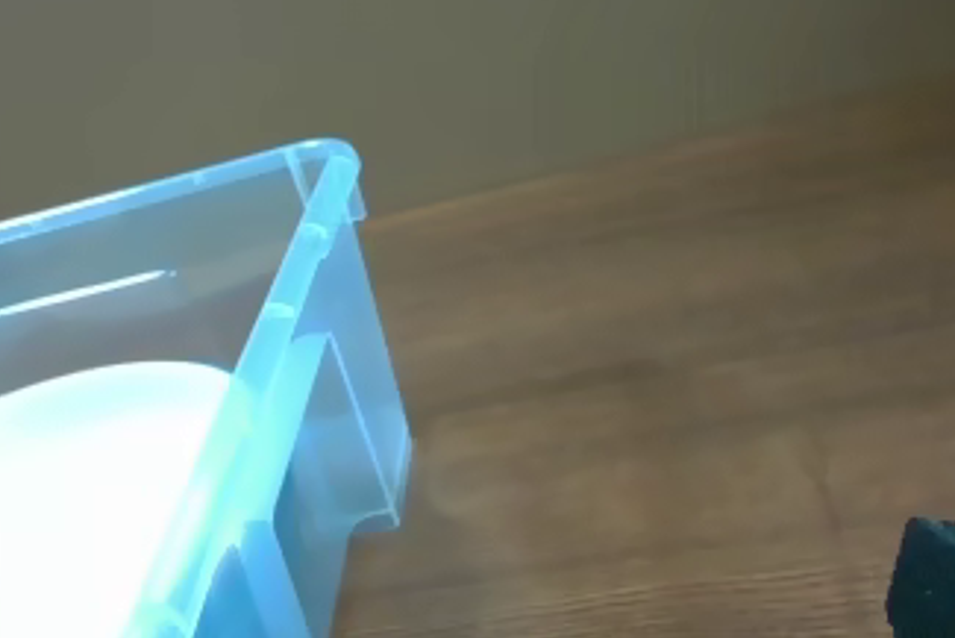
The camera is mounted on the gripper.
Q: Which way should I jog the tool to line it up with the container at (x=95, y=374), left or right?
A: left
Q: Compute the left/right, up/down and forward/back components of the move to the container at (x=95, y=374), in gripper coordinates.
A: 155 mm left, 157 mm down, 261 mm forward
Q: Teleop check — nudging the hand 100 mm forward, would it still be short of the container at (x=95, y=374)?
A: Yes
